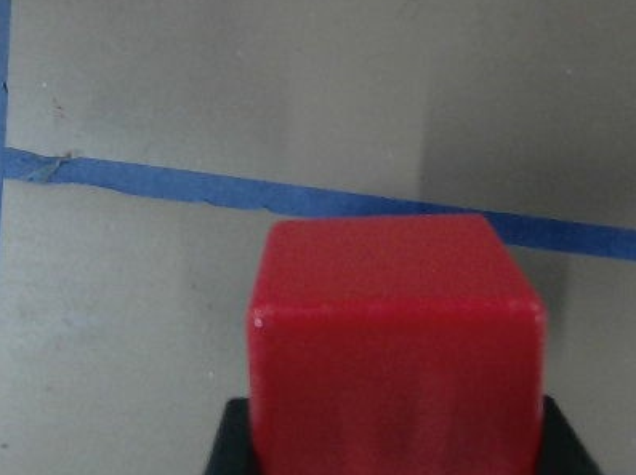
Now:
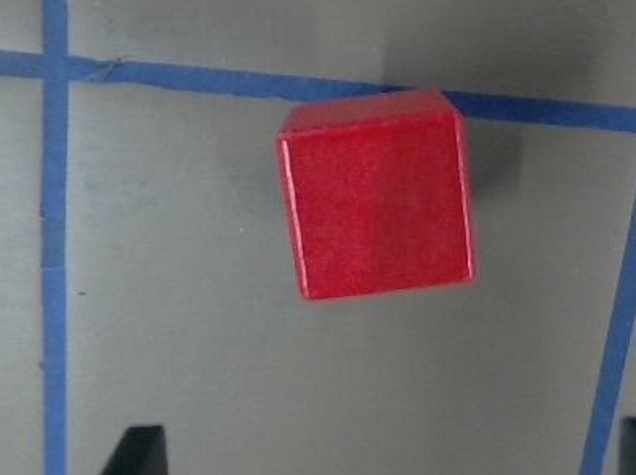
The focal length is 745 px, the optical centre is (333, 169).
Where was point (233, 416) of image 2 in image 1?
out of view
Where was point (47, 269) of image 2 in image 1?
out of view
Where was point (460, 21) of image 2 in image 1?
[497, 125]
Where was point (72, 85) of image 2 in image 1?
[8, 184]
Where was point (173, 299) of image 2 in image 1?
[121, 458]
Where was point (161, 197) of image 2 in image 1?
[111, 328]
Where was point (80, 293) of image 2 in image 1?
[3, 445]
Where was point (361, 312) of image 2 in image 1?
out of view
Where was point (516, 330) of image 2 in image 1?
out of view
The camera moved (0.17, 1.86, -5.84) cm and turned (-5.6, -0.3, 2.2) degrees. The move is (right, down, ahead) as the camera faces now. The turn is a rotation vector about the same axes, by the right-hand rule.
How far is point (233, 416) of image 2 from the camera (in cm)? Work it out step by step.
Match in image 1: out of view, so can't triangulate
Estimated depth ≈ 32.1 cm
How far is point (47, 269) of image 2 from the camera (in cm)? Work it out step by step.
Match in image 1: out of view, so can't triangulate
Estimated depth ≈ 30.6 cm
